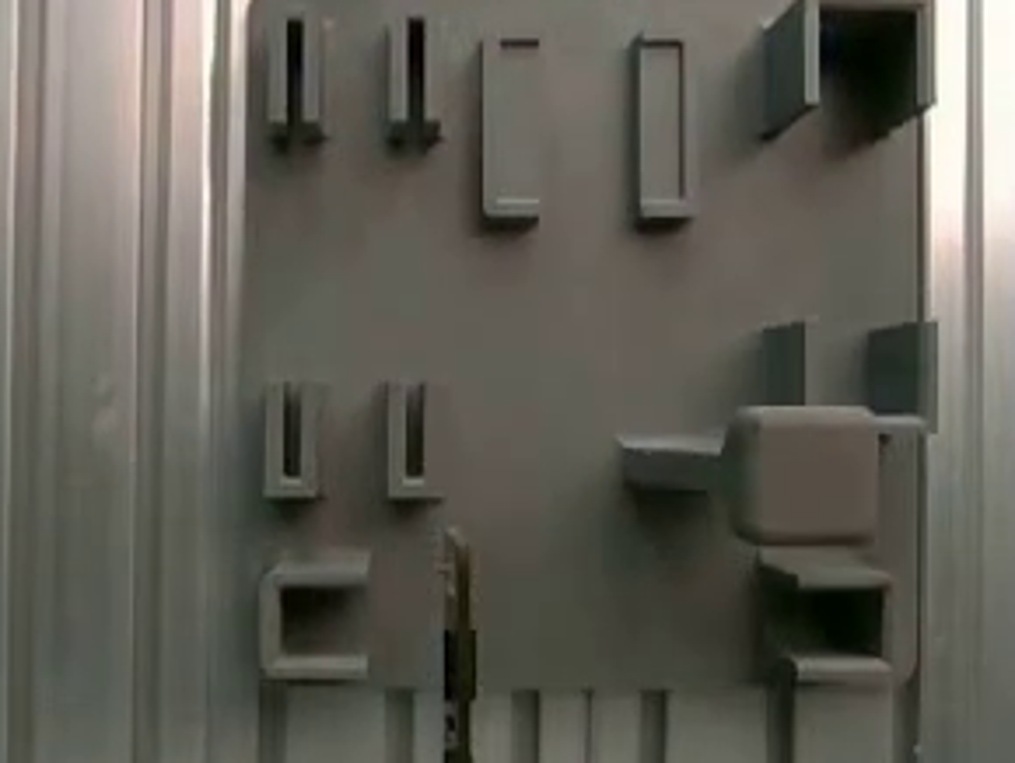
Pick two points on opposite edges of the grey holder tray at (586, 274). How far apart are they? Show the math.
Real size ≈ 20.3 cm
Edges: (239, 339), (932, 339)
Apparent size = 932 - 239 = 693 px
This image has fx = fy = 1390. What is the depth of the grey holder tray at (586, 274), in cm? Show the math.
Depth = focal length × real size / apparent size = 1390 × 20.3 / 693 = 40.7 cm
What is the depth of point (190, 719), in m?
0.433
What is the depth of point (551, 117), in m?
0.428
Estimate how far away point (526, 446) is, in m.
0.428
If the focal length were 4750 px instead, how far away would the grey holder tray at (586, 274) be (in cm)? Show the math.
Depth = focal length × real size / apparent size = 4750 × 20.3 / 693 = 139.1 cm
